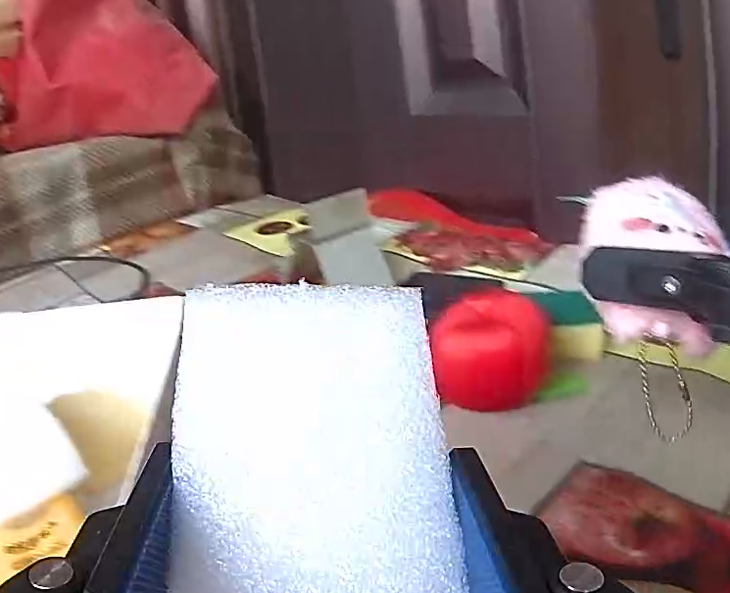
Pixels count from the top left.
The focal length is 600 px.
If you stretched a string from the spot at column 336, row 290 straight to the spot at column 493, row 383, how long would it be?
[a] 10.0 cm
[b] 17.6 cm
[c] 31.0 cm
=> [b] 17.6 cm
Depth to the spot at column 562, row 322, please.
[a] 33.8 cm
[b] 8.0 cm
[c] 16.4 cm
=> [a] 33.8 cm
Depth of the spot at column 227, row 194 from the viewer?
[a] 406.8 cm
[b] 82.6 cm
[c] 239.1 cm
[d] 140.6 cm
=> [b] 82.6 cm
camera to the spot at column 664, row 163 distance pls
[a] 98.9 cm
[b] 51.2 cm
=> [b] 51.2 cm
